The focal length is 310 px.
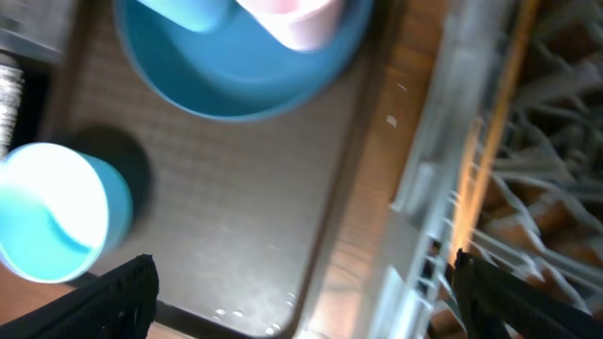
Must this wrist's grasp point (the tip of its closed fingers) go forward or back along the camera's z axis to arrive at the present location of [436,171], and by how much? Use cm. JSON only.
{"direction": "forward", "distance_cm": 7.8}

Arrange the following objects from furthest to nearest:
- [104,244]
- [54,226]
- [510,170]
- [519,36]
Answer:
[54,226]
[104,244]
[519,36]
[510,170]

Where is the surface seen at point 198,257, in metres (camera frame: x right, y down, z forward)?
(-0.094, 0.084, 0.287)

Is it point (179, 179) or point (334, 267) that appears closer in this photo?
point (334, 267)

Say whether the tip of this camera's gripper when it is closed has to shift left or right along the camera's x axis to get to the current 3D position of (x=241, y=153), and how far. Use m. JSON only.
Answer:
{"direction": "left", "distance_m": 0.052}

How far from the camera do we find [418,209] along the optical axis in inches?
7.34

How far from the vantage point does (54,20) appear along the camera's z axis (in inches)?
11.02

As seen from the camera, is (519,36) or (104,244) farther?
(104,244)

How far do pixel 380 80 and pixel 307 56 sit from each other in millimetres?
66

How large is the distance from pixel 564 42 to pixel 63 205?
1.530 feet

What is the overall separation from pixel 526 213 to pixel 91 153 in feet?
1.264

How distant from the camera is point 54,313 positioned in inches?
2.38

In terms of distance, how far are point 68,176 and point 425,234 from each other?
322 mm

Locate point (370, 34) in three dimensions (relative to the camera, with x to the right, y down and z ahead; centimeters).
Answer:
(6.2, -11.5, 26.2)

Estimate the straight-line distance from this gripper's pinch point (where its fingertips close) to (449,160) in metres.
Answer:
0.110

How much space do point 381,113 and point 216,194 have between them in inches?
6.50

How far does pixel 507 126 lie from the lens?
0.231 meters

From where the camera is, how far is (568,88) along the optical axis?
6.85 inches

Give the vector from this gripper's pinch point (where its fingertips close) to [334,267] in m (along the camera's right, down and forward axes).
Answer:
(0.032, 0.053, 0.174)

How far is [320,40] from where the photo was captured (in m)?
0.236

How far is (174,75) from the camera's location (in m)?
0.263

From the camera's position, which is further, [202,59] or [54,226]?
[54,226]

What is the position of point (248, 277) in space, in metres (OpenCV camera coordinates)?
(-0.046, 0.100, 0.279)

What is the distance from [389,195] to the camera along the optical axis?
0.261 m

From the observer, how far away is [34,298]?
1.049 ft

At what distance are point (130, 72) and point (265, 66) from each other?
0.137 metres

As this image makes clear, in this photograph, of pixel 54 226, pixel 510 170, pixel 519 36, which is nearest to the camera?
pixel 510 170
